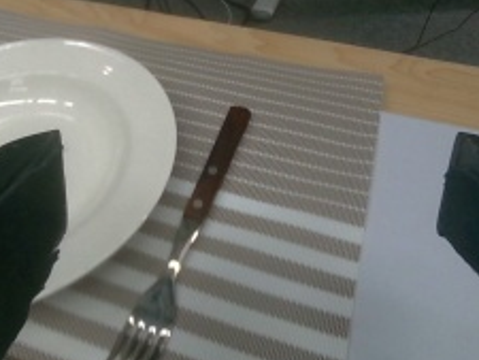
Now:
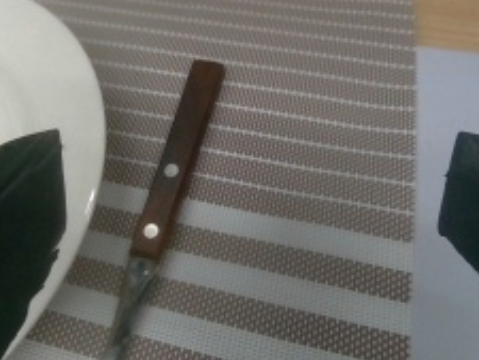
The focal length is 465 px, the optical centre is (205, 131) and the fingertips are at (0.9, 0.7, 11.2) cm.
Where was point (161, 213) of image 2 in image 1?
[204, 195]
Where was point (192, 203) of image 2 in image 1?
[223, 194]
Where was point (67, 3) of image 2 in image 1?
[144, 62]
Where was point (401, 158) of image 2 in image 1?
[362, 178]
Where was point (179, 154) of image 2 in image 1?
[218, 161]
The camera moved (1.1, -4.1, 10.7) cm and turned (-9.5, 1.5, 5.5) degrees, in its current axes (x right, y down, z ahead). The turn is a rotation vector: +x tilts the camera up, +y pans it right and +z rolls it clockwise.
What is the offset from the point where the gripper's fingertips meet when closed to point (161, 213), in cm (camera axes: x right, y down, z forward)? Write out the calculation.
Match in image 1: (204, 195)
Lens distortion: small
Corrected for the turn = (204, 195) rotated by (9.5, -1.5, -5.5) degrees = (194, 118)
Parallax in y = 118 - 213 = -95 px
Pixels from centre = 118 - 131 = -13 px
Depth = (focal length * move down - pixels from centre * move ahead) / parallax = (465 * (-4.1) - (-13) * 10.7) / (-95) = (-1906.5 - (-139.1)) / (-95) = -1767.4 / (-95) = 18.6 cm
Right of the camera = (x - centre x) * depth / focal length = (161 - 205) * 18.6 / 465 = -1.8 cm
Down from the camera = (y - centre y) * depth / focal length = (213 - 131) * 18.6 / 465 = 3.3 cm
Offset = (right, down, depth) - fingertips = (-1.8, 3.3, 18.6) - (0.9, 0.7, 11.2) = (-2.7, 2.6, 7.4) cm
Would the fingertips close on that exact spot? no
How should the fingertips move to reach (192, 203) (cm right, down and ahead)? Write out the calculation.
Match in image 1: (223, 194)
Lens distortion: small
Corrected for the turn = (223, 194) rotated by (9.5, -1.5, -5.5) degrees = (213, 115)
Parallax in y = 115 - 203 = -88 px
Pixels from centre = 115 - 131 = -16 px
Depth = (focal length * move down - pixels from centre * move ahead) / parallax = (465 * (-4.1) - (-16) * 10.7) / (-88) = (-1906.5 - (-171.2)) / (-88) = -1735.3 / (-88) = 19.7 cm
Right of the camera = (x - centre x) * depth / focal length = (192 - 205) * 19.7 / 465 = -0.6 cm
Down from the camera = (y - centre y) * depth / focal length = (203 - 131) * 19.7 / 465 = 3.1 cm
Offset = (right, down, depth) - fingertips = (-0.6, 3.1, 19.7) - (0.9, 0.7, 11.2) = (-1.5, 2.4, 8.5) cm
Would the fingertips close on that exact spot? no
